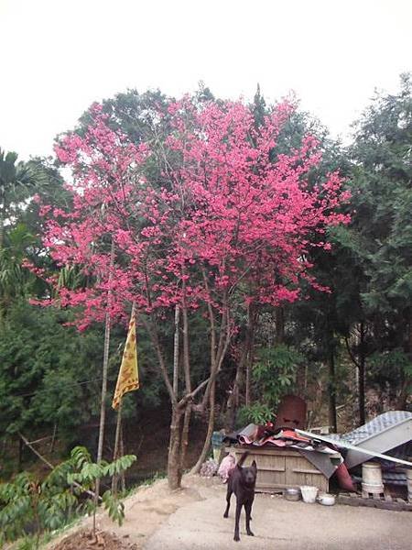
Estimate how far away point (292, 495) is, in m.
7.64
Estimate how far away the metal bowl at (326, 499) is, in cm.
732.0
